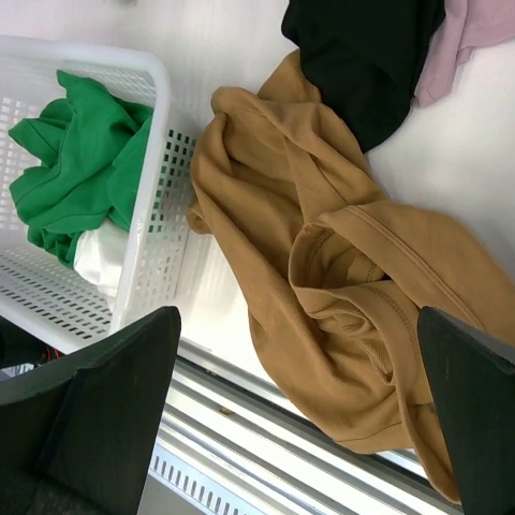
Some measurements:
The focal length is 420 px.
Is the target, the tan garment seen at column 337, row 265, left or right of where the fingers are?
The tan garment seen at column 337, row 265? right.
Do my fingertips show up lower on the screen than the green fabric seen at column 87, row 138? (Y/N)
Y.
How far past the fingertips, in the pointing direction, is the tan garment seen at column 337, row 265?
Roughly 0.140 metres ahead of the tips.
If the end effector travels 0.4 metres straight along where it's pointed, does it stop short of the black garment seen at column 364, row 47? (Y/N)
N.
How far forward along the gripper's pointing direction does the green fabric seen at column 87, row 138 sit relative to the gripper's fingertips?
Approximately 0.258 metres.
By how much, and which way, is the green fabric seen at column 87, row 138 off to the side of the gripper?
0.198 metres to the left, approximately.
